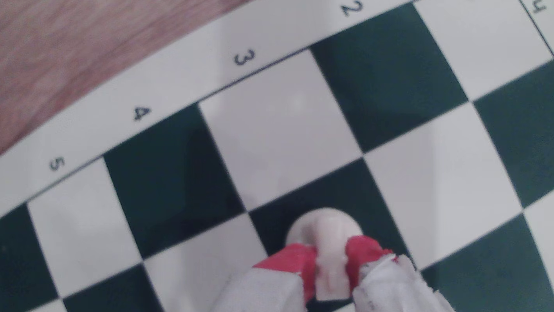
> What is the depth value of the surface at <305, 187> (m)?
0.140
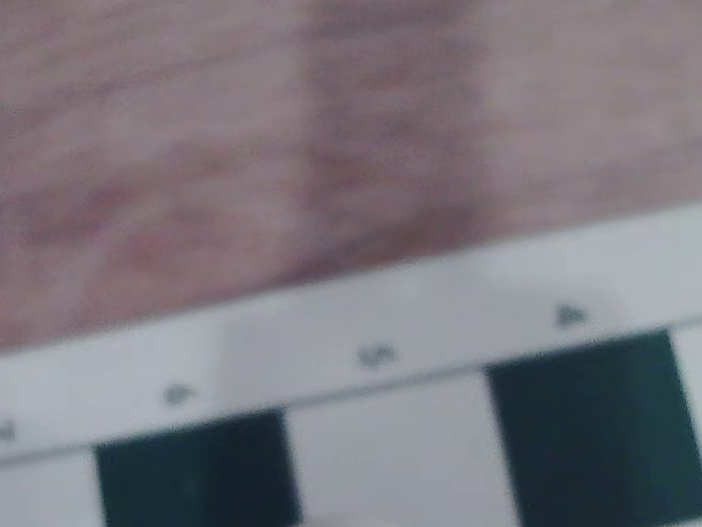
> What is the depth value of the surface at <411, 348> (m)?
0.233
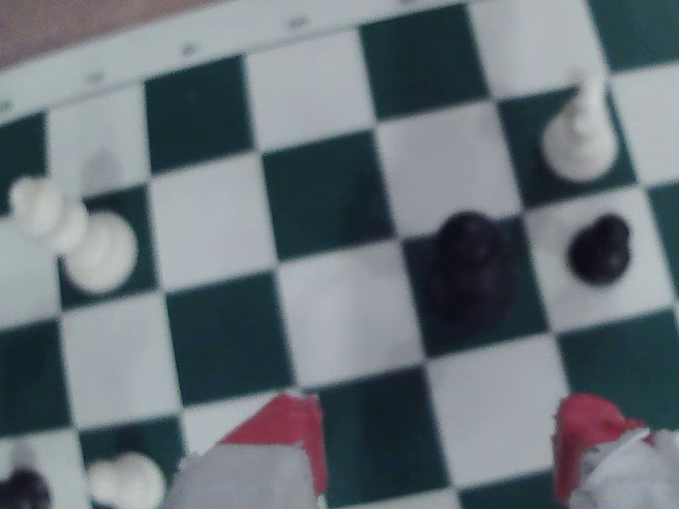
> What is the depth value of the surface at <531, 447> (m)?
0.248
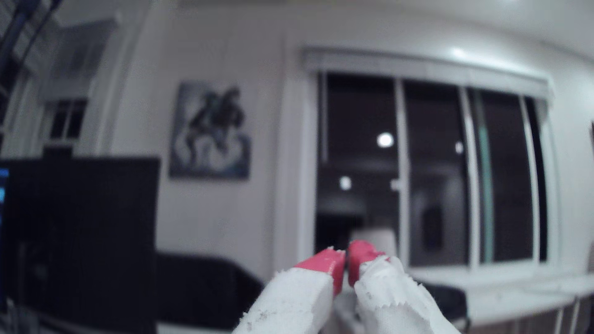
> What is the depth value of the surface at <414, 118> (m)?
0.677
